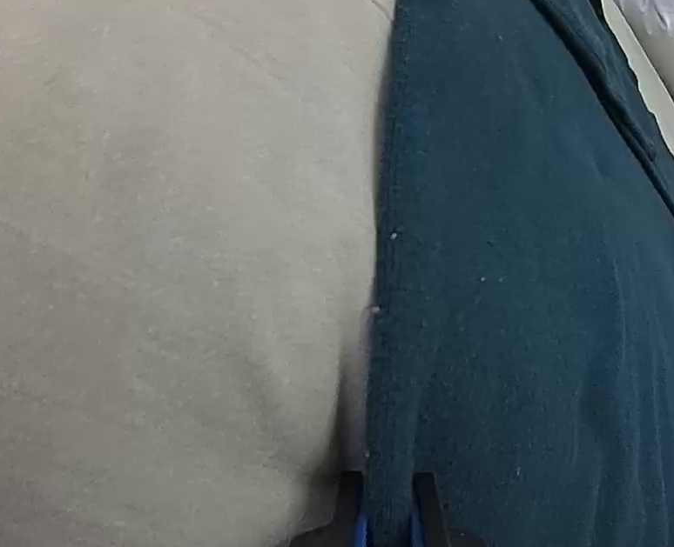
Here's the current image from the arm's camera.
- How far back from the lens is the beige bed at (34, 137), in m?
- 0.078 m
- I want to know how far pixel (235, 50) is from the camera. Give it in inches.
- 4.5 in
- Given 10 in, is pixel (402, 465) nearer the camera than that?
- yes
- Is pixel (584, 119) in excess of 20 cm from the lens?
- yes
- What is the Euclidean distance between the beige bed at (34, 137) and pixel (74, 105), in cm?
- 1.0 cm
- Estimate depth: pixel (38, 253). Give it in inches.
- 3.0 in
